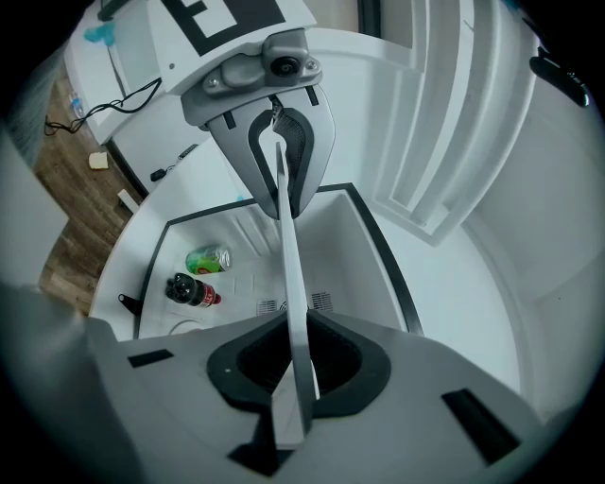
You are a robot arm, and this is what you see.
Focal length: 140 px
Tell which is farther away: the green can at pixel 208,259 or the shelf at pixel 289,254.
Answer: the green can
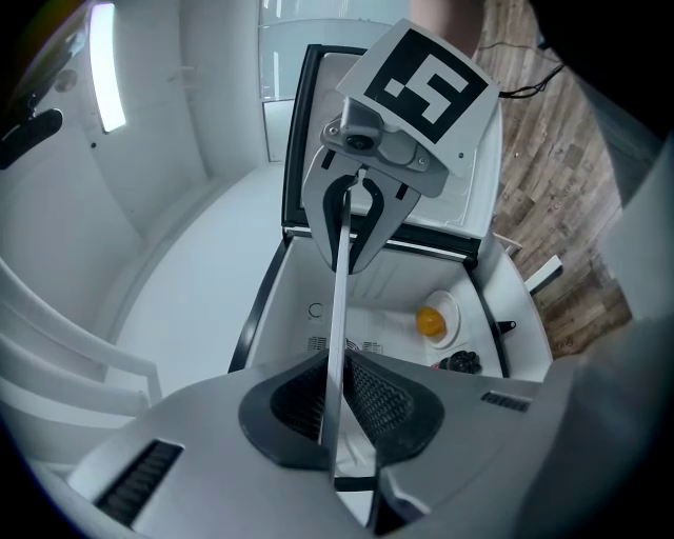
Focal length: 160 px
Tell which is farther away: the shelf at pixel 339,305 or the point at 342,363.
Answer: the shelf at pixel 339,305
